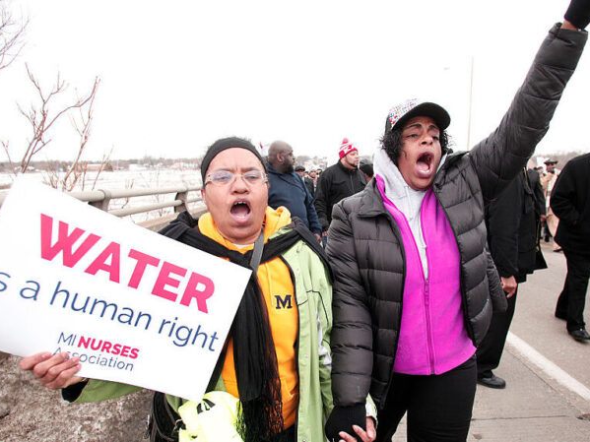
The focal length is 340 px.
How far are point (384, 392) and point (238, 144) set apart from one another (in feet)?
4.41

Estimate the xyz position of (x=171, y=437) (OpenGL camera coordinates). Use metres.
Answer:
(-0.47, -0.83, -1.33)

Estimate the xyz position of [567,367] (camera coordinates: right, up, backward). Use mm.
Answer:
(2618, -1406, -3166)

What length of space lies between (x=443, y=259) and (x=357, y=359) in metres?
0.62

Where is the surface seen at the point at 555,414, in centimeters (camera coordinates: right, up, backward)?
(199, -148, -253)

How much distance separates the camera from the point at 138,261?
120 cm

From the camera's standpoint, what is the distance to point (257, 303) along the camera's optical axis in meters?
1.33

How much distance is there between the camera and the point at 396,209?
1.66m

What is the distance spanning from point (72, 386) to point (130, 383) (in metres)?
0.22

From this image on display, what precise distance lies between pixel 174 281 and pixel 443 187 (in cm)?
126

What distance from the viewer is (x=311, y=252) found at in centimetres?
150

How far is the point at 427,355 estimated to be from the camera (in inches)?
63.6

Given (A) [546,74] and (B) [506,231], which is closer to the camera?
(A) [546,74]

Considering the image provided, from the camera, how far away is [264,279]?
1.39 metres

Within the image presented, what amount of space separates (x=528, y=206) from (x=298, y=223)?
246 cm

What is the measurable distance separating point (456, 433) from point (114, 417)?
2113 mm

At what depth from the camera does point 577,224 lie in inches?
142

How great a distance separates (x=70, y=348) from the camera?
3.71ft

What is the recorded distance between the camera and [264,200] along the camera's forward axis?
4.86ft

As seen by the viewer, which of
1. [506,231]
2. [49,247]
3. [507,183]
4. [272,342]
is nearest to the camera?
[49,247]

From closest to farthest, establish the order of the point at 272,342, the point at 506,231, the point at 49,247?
the point at 49,247 < the point at 272,342 < the point at 506,231

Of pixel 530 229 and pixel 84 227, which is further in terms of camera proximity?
pixel 530 229

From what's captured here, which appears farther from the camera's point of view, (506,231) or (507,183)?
(506,231)
